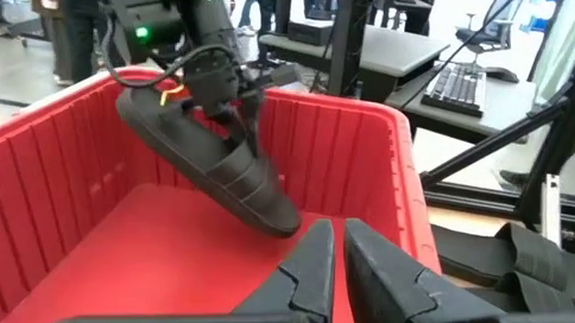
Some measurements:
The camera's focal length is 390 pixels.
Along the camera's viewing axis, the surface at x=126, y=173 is 62.3 cm out.
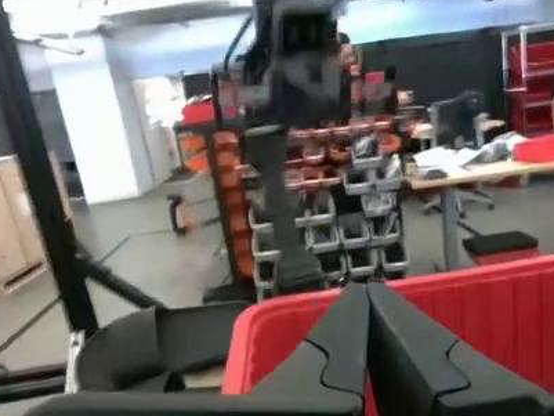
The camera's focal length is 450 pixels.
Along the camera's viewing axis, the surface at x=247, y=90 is 43.2 cm out.
